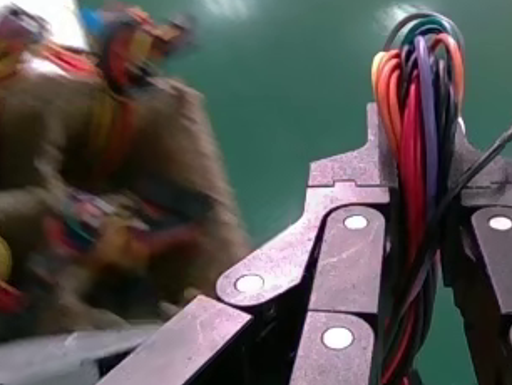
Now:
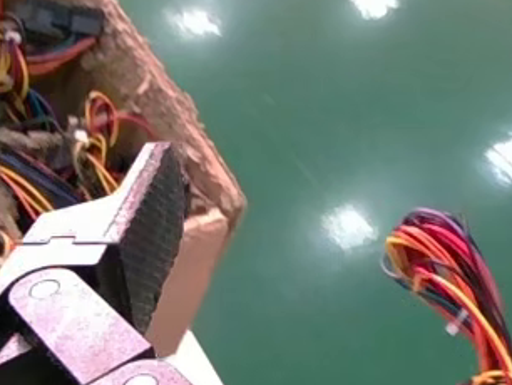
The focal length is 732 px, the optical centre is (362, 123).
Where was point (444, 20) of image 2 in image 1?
[473, 88]
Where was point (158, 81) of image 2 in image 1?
hidden
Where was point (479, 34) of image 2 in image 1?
[502, 109]
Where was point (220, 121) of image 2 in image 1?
[240, 147]
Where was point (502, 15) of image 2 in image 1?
out of view
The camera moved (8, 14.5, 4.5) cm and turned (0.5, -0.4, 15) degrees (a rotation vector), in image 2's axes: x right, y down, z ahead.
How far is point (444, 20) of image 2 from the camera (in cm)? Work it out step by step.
Match in image 1: (473, 88)
Lens distortion: small
With the camera's turn undone = (473, 88) rotated by (-0.5, 0.4, -15) degrees = (466, 66)
Parallax in y = 66 - 20 = 46 px
Pixels from centre = 66 - 123 = -57 px
Depth = (focal length * move down - pixels from centre * move ahead) / parallax = (732 * 14.5 - (-57) * 4.5) / 46 = (10614 - (-256.5)) / 46 = 10870.5 / 46 = 236.3 cm
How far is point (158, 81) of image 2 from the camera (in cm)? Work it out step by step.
Match in image 1: hidden, so can't triangulate
Estimated depth ~ 42.3 cm
